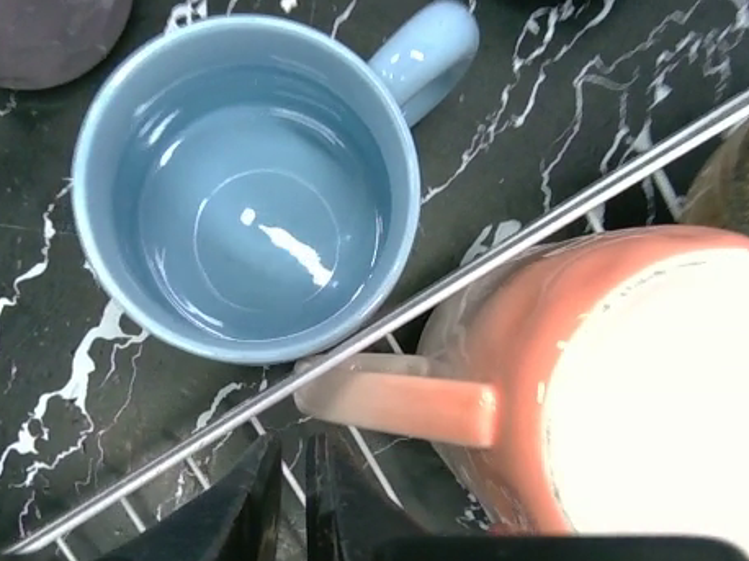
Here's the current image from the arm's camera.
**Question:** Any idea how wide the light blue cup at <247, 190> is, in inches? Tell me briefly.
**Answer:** Just about 3.5 inches.

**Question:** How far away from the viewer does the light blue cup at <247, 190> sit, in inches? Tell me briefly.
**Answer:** Around 9.5 inches.

